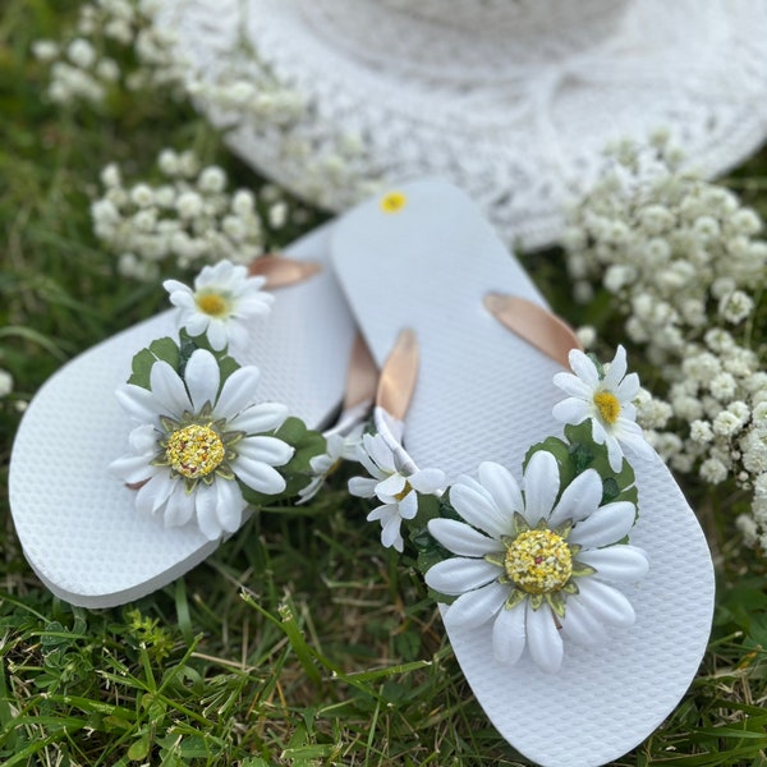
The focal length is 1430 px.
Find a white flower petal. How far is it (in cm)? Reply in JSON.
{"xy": [460, 575], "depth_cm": 50.5}
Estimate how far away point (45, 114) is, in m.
0.789
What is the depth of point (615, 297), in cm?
66.9
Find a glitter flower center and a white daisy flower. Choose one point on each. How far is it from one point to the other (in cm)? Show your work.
Glitter flower center: at (538, 561), depth ~ 50.0 cm
White daisy flower: at (536, 560), depth ~ 50.0 cm
Gap in the image plane ~ 0.1 cm
Depth gap = 50.0 - 50.0 = 0.0 cm
Distance = sqrt(gap in the image plane**2 + depth gap**2) = sqrt(0.1**2 + 0.0**2) = 0.1 cm
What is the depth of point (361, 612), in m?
0.603
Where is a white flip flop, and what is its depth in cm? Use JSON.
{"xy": [96, 435], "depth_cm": 57.5}
